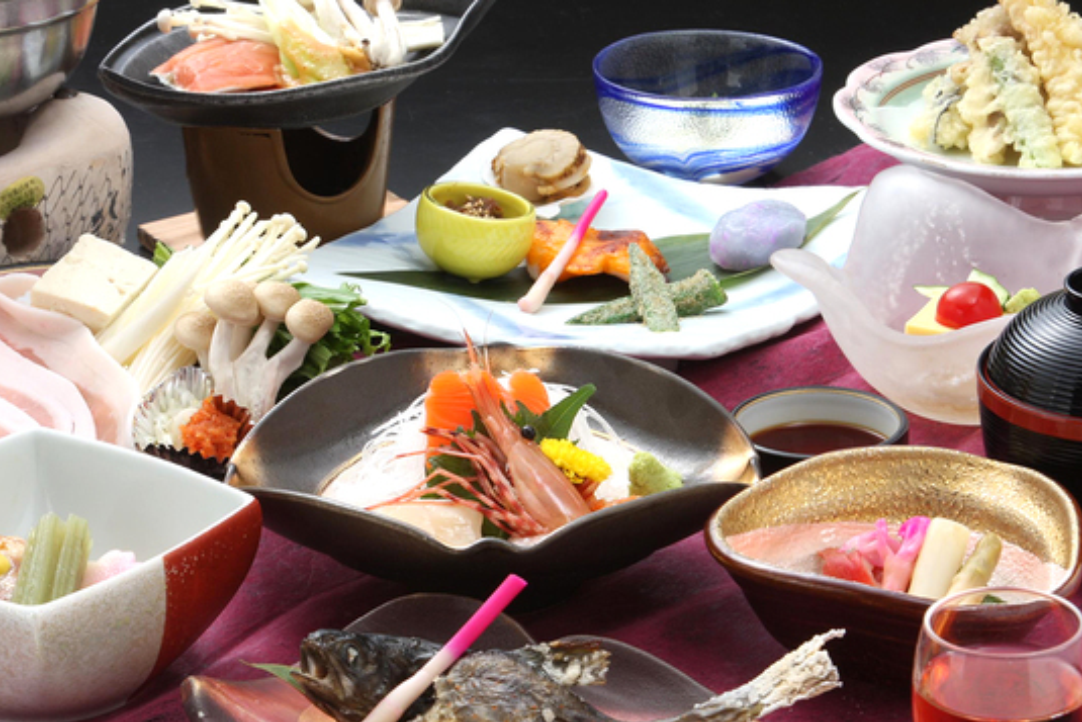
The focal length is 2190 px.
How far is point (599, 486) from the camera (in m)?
0.885
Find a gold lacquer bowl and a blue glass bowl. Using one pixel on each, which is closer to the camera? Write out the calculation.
Gold lacquer bowl: pixel (888, 500), depth ≈ 84.1 cm
Blue glass bowl: pixel (706, 102), depth ≈ 128.6 cm
Compare the depths: 84.1 < 128.6
Closer to the camera: gold lacquer bowl
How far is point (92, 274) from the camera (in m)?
1.021
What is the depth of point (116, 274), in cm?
102.7
